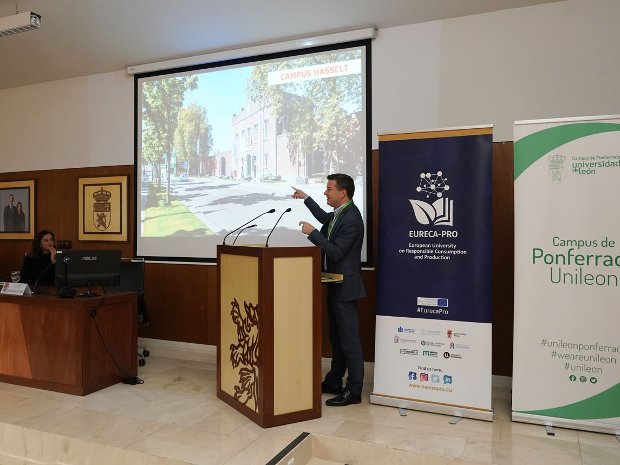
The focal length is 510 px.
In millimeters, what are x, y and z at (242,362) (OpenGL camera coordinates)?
(-478, -926, -3590)

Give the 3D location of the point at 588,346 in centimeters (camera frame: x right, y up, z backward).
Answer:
(181, -74, -346)

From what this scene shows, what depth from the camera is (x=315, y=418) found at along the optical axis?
3512 mm

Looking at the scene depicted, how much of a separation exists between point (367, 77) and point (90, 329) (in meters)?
3.21

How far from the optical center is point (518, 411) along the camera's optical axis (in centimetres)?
356

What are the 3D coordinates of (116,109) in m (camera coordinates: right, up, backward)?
(-2.22, 1.41, -5.69)

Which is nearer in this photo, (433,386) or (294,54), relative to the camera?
(433,386)

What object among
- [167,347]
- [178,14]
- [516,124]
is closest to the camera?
[516,124]

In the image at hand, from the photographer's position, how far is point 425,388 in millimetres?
3731

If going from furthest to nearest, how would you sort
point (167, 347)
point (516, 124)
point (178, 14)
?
1. point (167, 347)
2. point (178, 14)
3. point (516, 124)

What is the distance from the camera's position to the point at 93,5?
413 centimetres

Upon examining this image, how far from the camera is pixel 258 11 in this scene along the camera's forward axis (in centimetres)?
426

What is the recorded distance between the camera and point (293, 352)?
11.3 ft

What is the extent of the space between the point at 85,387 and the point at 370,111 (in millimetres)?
3347

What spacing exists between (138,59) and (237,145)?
146 cm

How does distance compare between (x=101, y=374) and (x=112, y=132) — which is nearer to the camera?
(x=101, y=374)

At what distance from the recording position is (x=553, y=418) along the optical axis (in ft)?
11.5

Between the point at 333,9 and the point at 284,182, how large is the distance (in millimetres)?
1612

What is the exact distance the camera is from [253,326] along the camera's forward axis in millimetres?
3451

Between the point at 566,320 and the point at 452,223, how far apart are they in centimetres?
96

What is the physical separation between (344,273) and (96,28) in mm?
3217

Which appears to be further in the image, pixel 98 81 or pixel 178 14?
pixel 98 81

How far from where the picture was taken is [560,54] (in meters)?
4.16
